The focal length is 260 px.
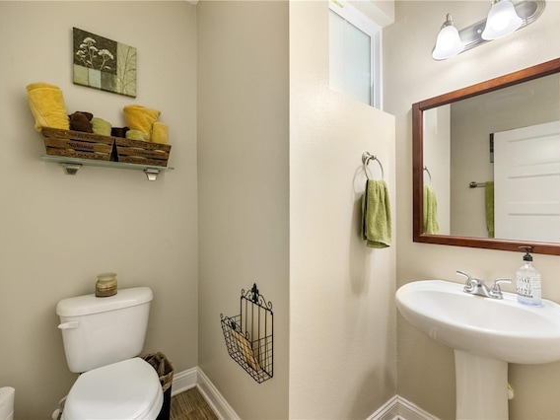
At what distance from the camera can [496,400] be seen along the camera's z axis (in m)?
1.03

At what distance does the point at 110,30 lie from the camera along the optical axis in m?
1.57

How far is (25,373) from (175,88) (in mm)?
1752

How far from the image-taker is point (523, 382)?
1.10 m

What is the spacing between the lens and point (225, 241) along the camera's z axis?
5.01ft

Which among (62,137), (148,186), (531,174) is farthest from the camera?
(148,186)

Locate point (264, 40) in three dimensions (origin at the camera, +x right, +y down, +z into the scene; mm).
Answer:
(-66, -768, 1206)

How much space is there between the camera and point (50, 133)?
50.1 inches

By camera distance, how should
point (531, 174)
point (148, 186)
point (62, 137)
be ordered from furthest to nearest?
point (148, 186), point (62, 137), point (531, 174)

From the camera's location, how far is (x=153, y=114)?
62.4 inches

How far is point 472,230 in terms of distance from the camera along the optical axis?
4.11 ft

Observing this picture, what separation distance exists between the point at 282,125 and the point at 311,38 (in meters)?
0.42

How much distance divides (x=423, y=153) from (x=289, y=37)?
0.92m

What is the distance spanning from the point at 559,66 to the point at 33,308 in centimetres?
259

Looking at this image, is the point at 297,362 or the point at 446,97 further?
the point at 446,97

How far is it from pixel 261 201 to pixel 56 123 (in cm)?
103

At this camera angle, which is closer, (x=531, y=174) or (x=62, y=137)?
(x=531, y=174)

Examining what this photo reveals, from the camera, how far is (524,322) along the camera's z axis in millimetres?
992

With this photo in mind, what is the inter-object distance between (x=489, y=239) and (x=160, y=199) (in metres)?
1.83

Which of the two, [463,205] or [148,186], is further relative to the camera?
[148,186]

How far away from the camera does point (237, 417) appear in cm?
141

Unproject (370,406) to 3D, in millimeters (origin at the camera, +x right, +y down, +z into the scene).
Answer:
(482, 1044, 1385)

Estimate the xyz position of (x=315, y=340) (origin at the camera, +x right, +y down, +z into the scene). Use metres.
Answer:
(0.16, 0.57, 1.15)
